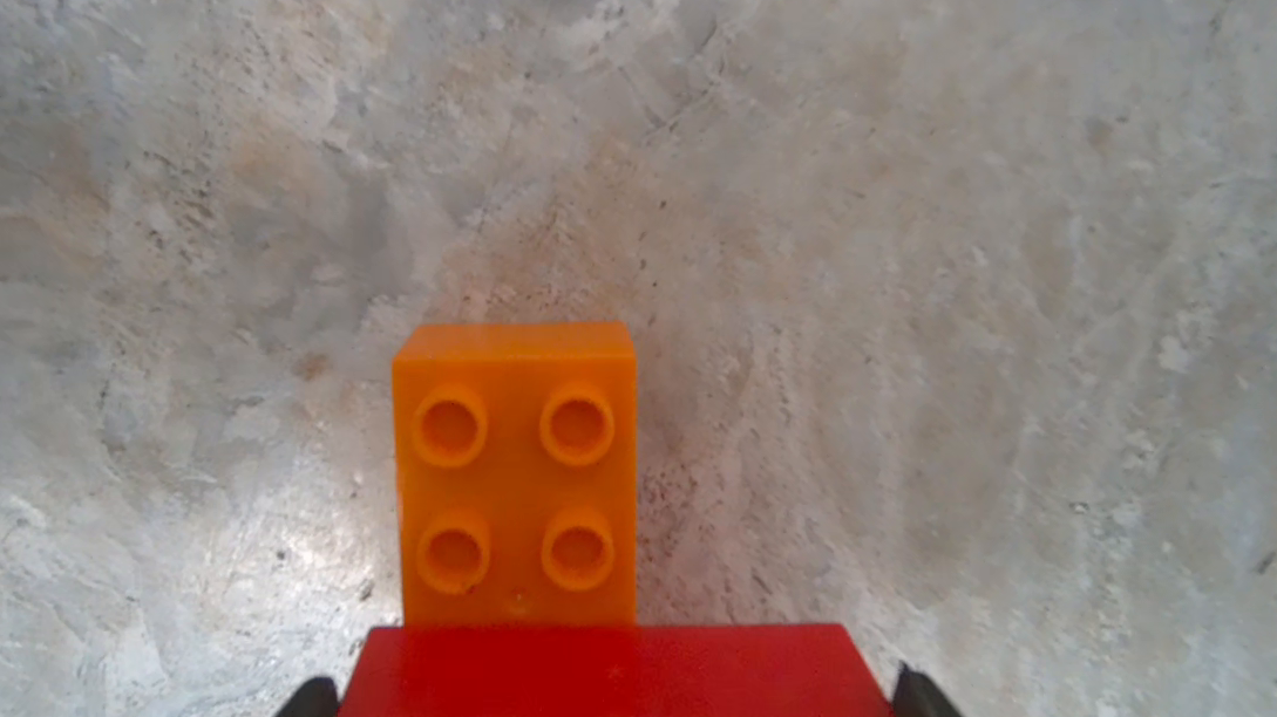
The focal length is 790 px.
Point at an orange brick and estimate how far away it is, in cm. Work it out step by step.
Position in the image: (511, 402)
Opposite edges: (398, 475), (635, 473)
Size in pixels = √((635 - 398)² + (475 - 473)²) = 237 px
Real size ≈ 2.8 cm
Distance = focal length × real size / size in pixels = 790 × 2.8 / 237 = 9.3 cm
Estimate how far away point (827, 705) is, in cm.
8.4
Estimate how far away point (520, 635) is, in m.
0.092
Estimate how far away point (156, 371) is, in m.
0.120
